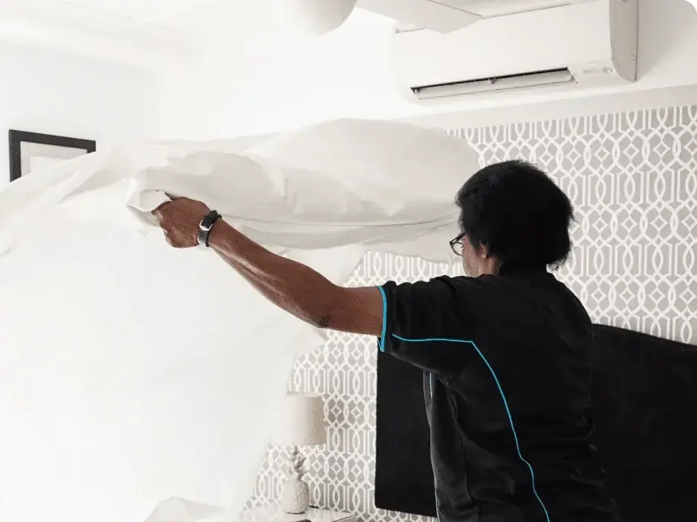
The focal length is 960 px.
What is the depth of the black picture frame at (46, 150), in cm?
415.6
